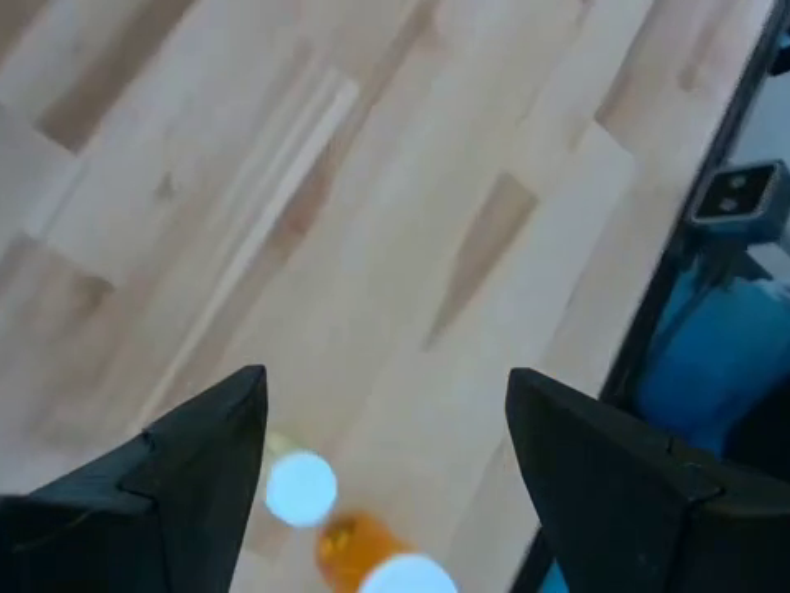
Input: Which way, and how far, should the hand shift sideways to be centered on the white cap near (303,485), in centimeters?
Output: 2.9 centimeters left or so.
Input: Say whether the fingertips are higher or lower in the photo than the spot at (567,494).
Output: The fingertips are higher in the photo.
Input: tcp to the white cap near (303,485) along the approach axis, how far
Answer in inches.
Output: Still 3.2 inches.
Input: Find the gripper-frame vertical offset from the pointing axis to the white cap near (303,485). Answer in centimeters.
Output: Move the gripper 8.8 centimeters down.
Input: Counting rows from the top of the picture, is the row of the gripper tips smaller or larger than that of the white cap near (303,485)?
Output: The row number is smaller for the gripper tips.
